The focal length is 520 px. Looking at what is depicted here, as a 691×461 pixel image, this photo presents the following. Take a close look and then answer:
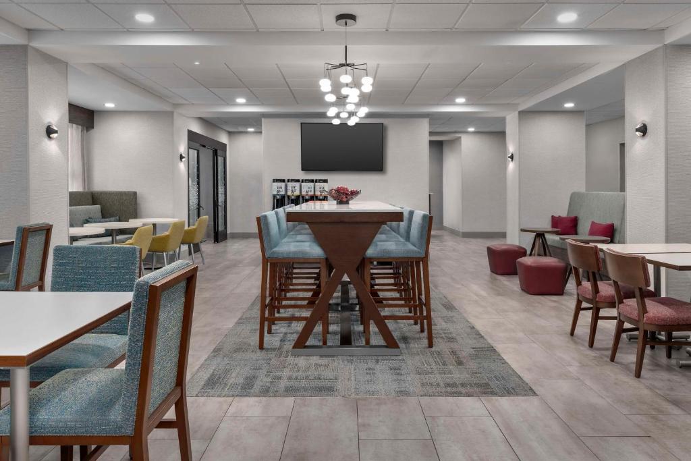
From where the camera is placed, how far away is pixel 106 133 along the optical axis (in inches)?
367

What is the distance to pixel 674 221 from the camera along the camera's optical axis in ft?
17.9

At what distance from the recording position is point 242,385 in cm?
318

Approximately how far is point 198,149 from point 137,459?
34.1 feet

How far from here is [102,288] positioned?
258cm

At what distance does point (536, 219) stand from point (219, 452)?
836cm

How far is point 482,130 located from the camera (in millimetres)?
13289

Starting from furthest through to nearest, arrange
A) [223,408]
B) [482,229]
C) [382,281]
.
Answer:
1. [482,229]
2. [382,281]
3. [223,408]

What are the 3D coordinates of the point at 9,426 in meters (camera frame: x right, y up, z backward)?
(-0.92, -0.54, -1.44)

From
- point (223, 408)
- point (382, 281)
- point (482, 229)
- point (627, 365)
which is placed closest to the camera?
point (223, 408)

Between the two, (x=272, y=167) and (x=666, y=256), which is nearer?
(x=666, y=256)

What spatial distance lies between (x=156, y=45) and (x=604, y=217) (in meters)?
6.69

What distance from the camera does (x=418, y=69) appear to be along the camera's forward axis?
682 centimetres

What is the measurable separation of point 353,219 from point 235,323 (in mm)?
1874

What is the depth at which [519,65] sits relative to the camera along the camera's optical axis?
21.8 ft

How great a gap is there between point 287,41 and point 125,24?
159cm

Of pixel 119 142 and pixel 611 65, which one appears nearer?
pixel 611 65

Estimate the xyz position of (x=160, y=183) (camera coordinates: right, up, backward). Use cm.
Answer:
(-332, 85, -937)

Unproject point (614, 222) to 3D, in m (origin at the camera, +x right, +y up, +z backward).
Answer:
(3.96, 0.12, -7.70)

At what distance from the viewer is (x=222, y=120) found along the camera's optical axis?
1141cm

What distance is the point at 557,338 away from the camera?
13.8 ft

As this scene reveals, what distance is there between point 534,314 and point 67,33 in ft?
17.9

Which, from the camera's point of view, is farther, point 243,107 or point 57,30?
point 243,107
